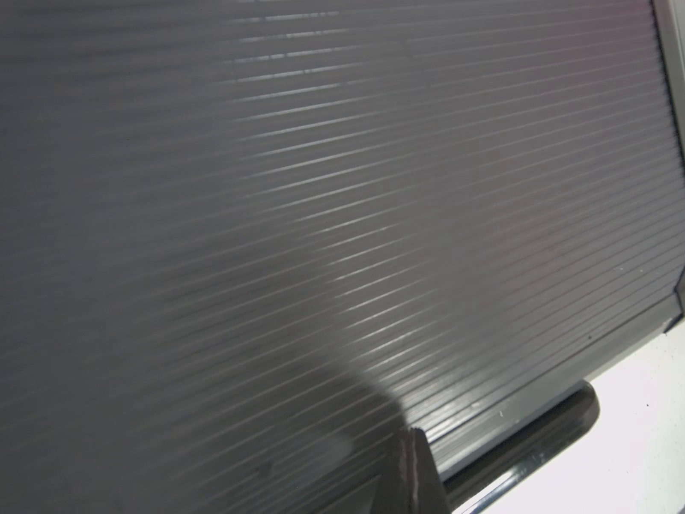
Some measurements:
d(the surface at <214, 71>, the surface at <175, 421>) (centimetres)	8.3
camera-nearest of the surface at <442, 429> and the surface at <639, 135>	surface at <442, 429>
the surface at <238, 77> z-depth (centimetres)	7.8
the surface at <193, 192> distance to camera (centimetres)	7.6
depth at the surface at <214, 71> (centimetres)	7.7
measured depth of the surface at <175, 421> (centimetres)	7.8
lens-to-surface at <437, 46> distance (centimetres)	9.4
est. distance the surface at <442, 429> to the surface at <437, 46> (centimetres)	12.3
